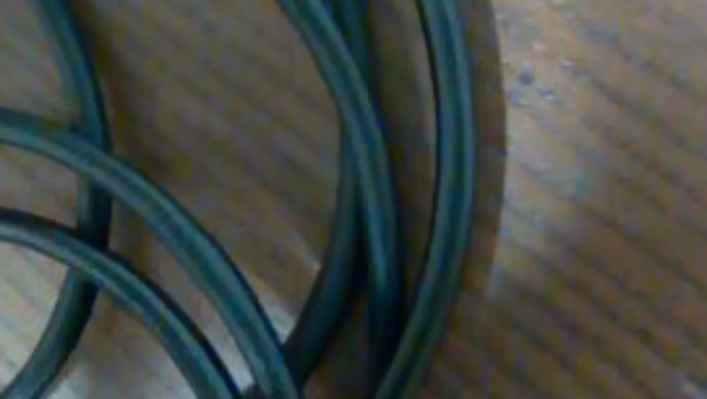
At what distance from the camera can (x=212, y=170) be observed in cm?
10.7

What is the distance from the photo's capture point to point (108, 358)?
0.363ft

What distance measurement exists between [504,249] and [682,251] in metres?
0.018

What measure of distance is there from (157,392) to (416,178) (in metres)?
0.044

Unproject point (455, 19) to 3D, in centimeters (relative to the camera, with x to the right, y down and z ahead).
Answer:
(1.1, -2.0, 9.6)

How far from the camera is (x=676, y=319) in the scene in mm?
94

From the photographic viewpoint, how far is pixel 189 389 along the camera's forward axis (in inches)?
4.23

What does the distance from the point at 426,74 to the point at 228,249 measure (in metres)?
0.033

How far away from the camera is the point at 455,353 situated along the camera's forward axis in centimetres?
10.0

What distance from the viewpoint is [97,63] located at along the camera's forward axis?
11.0 centimetres

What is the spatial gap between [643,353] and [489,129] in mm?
30

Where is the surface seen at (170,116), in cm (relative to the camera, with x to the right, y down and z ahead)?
(-2.4, -1.1, 10.8)

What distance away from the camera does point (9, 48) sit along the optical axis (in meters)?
0.114

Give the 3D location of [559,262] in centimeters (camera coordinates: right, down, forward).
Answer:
(2.3, 0.7, 9.7)

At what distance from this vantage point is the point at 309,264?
0.341 ft

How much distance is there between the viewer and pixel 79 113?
0.352 feet
